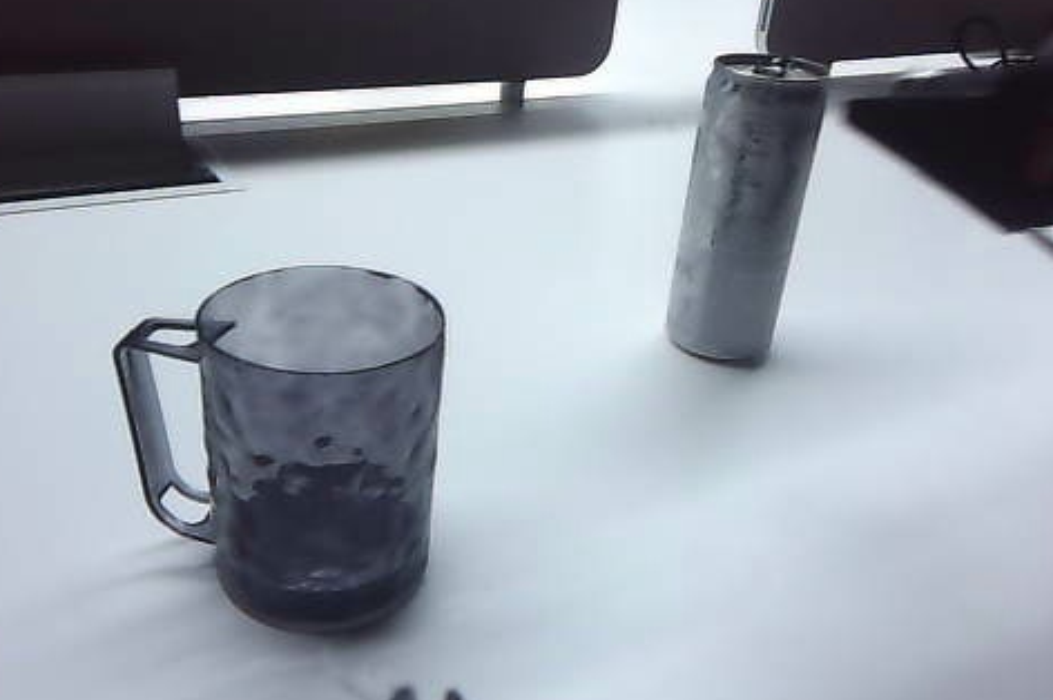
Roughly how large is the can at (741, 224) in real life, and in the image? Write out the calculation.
Actual size: about 14.9 cm
Opposite edges: (718, 357), (772, 56)
Size in the image = sqrt((772 - 718)^2 + (357 - 56)^2) = 306 px
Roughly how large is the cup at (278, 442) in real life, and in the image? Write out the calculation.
Actual size: about 11.6 cm
Opposite edges: (278, 270), (278, 625)
Size in the image = 625 - 270 = 355 px
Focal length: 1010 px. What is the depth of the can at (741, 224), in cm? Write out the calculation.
Distance = focal length * actual size / size in the image = 1010 * 14.9 / 306 = 49.2 cm
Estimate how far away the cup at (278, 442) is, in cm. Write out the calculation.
Distance = focal length * actual size / size in the image = 1010 * 11.6 / 355 = 33.0 cm
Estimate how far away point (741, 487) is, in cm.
42.2
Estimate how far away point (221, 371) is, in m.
0.293
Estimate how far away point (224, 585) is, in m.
0.339
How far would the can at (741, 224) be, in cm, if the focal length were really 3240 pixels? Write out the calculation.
Distance = focal length * actual size / size in the image = 3240 * 14.9 / 306 = 157.8 cm
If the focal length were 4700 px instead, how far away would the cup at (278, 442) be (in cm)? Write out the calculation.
Distance = focal length * actual size / size in the image = 4700 * 11.6 / 355 = 153.6 cm
